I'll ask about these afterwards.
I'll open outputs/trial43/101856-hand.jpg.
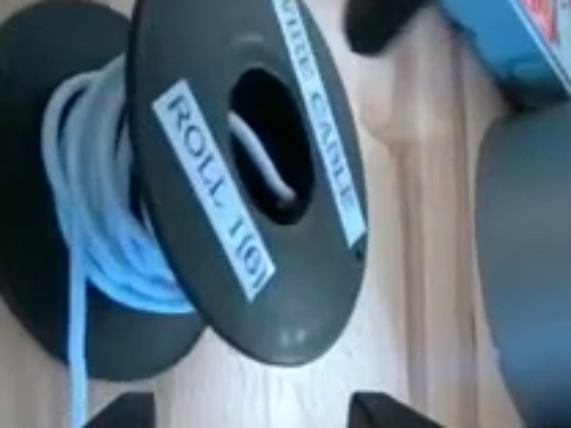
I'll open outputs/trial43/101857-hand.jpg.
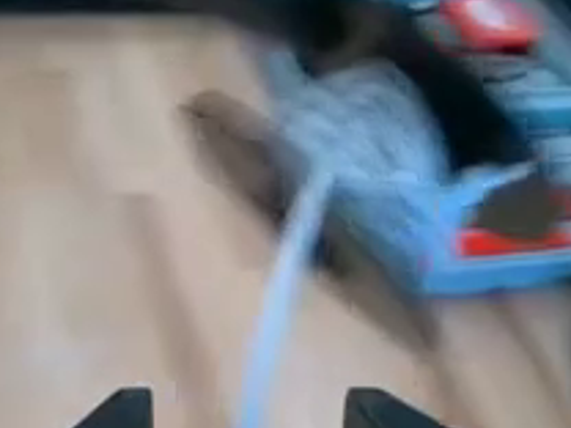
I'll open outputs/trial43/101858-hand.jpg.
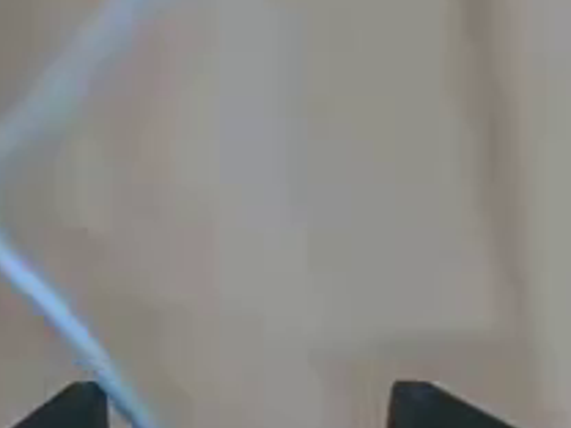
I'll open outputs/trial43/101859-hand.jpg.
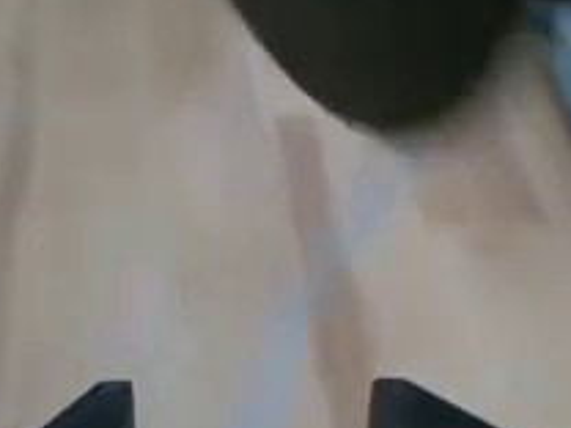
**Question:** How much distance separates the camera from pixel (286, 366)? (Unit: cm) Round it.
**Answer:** Looks like 26 cm.

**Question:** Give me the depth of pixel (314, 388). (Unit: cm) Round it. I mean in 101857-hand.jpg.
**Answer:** Its depth is about 38 cm.

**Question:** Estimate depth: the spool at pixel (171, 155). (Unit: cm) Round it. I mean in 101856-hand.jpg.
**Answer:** The spool at pixel (171, 155) sits about 12 cm away.

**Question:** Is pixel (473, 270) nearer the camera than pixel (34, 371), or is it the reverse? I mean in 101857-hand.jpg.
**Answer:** The nearer one is pixel (34, 371).

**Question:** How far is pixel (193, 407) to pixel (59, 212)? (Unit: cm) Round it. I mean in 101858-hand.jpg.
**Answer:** Close to 5 cm.

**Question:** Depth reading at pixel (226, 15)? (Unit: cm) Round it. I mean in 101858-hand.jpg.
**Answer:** The camera is 21 cm from pixel (226, 15).

